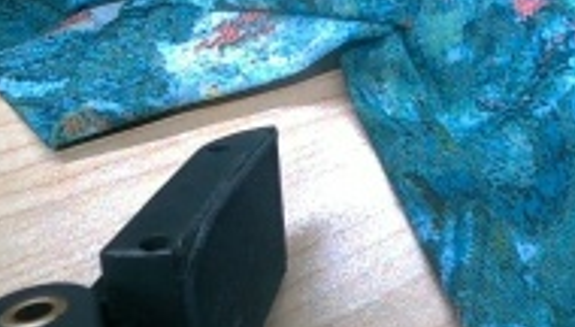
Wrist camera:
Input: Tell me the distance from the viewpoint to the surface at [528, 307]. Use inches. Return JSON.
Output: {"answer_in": 3.9}
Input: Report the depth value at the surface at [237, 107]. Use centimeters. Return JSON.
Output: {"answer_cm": 12.6}
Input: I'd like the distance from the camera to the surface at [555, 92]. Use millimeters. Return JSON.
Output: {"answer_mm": 114}
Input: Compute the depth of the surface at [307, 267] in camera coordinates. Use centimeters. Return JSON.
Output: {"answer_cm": 10.8}
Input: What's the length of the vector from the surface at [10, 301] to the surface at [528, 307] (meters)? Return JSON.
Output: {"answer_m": 0.070}
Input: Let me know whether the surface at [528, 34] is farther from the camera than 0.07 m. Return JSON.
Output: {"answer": true}
